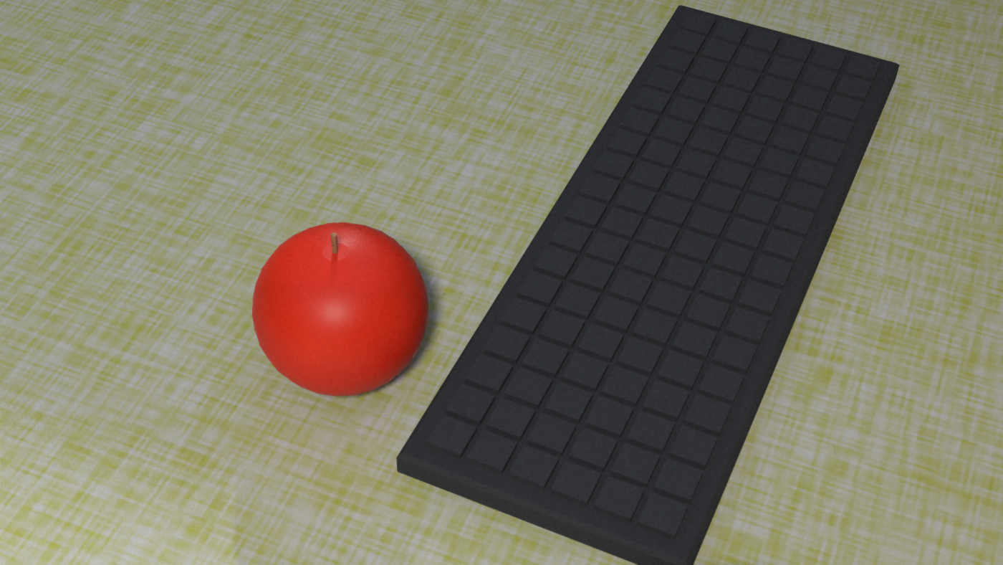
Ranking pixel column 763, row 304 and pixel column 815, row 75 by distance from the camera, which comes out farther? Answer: pixel column 815, row 75
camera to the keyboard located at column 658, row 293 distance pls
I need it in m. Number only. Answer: 0.657
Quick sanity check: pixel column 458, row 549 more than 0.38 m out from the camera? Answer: Yep.
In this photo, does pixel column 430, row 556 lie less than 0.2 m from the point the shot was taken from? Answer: Nope.
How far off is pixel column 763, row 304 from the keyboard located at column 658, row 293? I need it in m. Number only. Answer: 0.049
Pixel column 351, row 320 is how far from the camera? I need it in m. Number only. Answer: 0.585
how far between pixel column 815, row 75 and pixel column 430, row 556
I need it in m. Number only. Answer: 0.358
